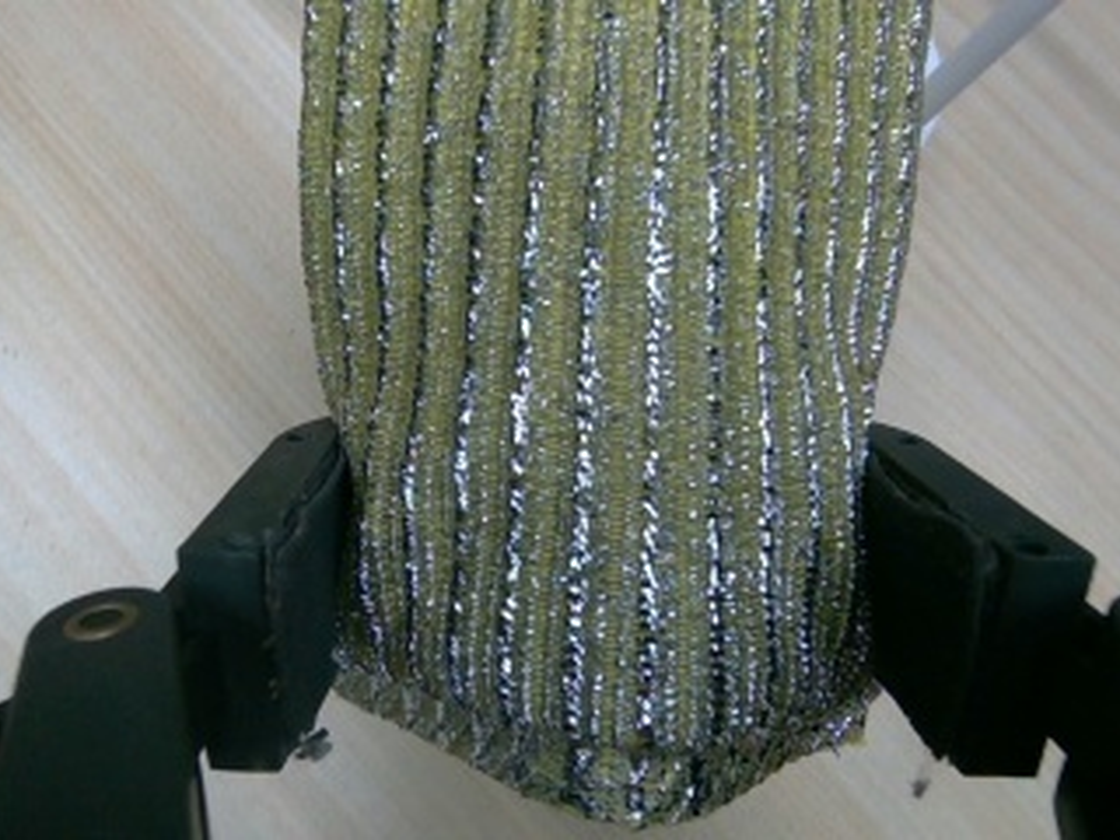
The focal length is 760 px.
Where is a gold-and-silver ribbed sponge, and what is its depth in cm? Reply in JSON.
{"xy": [610, 176], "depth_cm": 6.9}
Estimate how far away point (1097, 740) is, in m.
0.064
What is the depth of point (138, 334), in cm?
16.9
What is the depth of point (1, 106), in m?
0.178
